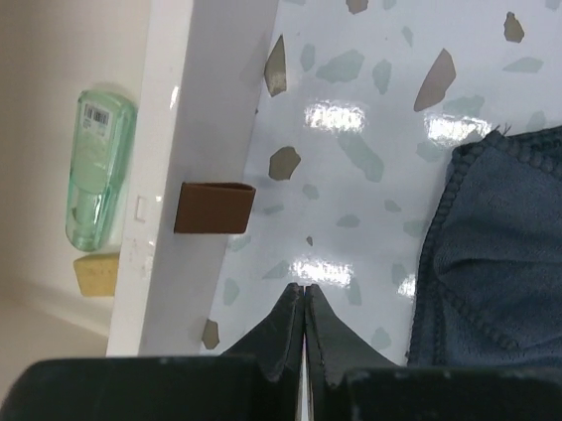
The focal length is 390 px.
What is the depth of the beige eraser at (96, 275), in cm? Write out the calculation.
Real size ≈ 2.4 cm
Opposite edges: (96, 254), (96, 296)
Apparent size = 296 - 254 = 42 px
Depth = focal length × real size / apparent size = 390 × 2.4 / 42 = 22.3 cm
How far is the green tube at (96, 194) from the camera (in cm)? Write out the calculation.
Real size ≈ 8.5 cm
Opposite edges: (90, 251), (109, 91)
Apparent size = √((109 - 90)² + (251 - 91)²) = 161 px
Depth = focal length × real size / apparent size = 390 × 8.5 / 161 = 20.6 cm
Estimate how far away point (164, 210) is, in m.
0.135
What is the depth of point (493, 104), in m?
0.173
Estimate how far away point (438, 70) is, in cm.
17.3
